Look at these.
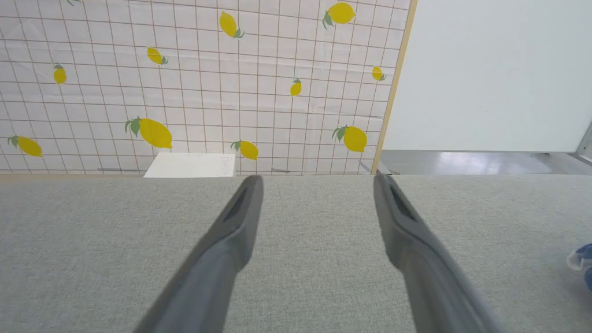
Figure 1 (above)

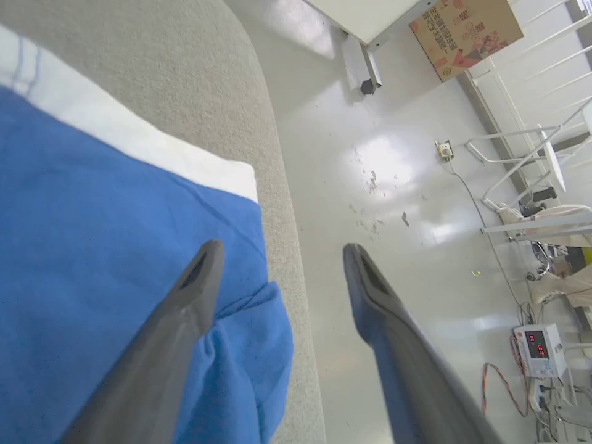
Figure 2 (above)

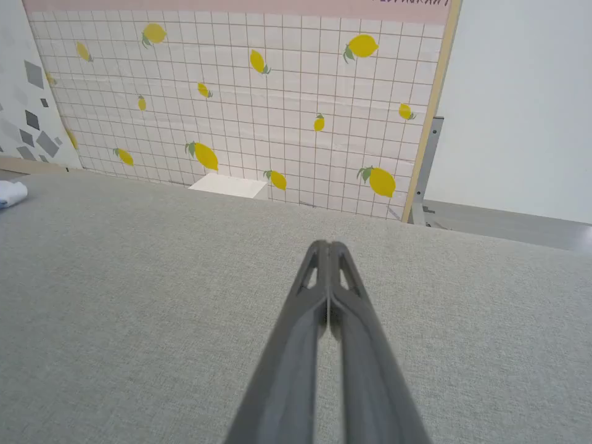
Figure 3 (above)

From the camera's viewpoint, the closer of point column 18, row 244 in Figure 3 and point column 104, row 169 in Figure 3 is point column 18, row 244 in Figure 3.
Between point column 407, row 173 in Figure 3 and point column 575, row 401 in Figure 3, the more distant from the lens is point column 407, row 173 in Figure 3.
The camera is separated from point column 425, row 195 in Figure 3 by 42.0 inches.
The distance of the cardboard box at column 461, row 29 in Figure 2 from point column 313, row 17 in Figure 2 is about 49.6 inches.
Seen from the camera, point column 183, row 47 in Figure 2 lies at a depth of 8.8 inches.
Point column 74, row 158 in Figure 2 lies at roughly 5.5 inches from the camera.
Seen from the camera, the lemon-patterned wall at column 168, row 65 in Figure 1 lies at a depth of 28.9 inches.
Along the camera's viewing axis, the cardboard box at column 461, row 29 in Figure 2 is 75.9 inches out.
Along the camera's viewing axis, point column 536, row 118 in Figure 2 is 103.4 inches out.
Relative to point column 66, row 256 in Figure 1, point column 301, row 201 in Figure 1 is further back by 3.7 inches.
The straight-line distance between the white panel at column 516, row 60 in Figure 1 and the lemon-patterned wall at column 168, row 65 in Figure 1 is 48.0 inches.
